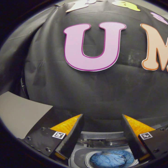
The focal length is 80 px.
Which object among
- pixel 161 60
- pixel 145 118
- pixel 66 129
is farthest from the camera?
pixel 145 118

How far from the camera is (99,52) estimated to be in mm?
309

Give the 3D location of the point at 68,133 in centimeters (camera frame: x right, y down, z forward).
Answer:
(-2.6, 7.3, 8.2)

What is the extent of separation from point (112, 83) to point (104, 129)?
1.272ft

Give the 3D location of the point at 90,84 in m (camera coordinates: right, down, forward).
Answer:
(0.029, 0.001, 0.375)

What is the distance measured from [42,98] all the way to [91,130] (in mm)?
456

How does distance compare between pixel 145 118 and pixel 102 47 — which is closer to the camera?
pixel 102 47

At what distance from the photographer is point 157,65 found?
0.22 m

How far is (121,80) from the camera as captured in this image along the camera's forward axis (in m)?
0.32

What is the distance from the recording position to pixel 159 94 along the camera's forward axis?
0.27 m

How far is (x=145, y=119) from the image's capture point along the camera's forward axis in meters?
0.34

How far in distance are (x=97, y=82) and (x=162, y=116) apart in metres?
0.59

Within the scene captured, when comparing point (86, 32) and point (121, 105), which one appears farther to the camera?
point (121, 105)

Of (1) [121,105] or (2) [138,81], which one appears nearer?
(2) [138,81]

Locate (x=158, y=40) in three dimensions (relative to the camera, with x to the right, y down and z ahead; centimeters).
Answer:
(32.6, -26.1, 16.9)

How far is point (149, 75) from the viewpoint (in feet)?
0.86

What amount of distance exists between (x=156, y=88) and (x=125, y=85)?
0.19 meters

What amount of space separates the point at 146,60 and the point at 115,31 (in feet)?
0.67

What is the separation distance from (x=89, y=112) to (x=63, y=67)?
32.7cm

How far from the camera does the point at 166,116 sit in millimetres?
284

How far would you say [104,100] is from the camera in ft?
1.23

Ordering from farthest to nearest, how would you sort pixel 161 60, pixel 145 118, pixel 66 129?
pixel 145 118
pixel 161 60
pixel 66 129

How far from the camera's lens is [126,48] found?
0.26m
